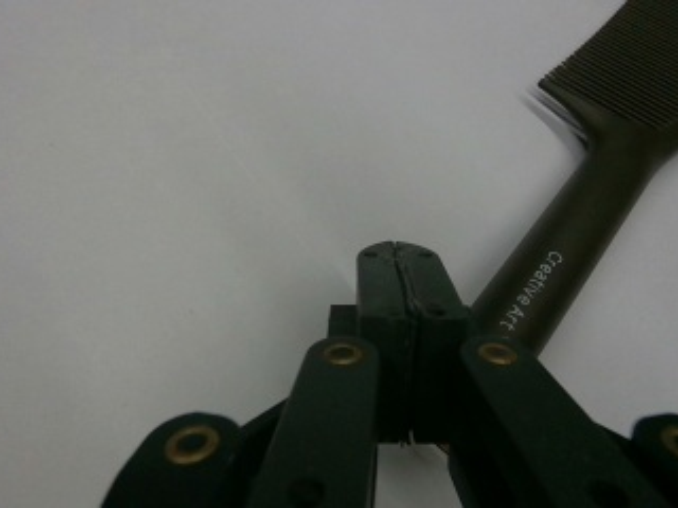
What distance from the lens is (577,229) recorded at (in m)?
0.110

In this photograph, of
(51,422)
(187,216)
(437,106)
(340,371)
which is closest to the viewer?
(340,371)

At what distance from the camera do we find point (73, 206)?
0.409 feet

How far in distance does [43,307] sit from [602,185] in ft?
0.500

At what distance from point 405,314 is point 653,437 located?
37mm

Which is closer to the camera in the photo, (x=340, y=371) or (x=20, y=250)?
(x=340, y=371)

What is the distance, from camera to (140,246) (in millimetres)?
122

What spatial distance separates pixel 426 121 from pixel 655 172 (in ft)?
0.242

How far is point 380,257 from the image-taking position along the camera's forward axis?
0.094 m

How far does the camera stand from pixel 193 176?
131 millimetres

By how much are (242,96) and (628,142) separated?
12.0cm

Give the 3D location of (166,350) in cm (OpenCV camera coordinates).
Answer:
(-4.1, 2.3, 11.2)

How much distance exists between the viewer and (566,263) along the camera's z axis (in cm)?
9.9

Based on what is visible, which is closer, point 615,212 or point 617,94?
point 615,212

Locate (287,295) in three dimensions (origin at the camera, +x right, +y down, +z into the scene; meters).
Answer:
(-0.013, 0.011, 0.119)

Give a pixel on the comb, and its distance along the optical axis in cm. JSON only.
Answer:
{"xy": [649, 75], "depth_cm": 15.4}

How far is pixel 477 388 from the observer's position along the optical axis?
6.1 centimetres

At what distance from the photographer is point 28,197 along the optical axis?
0.125 metres
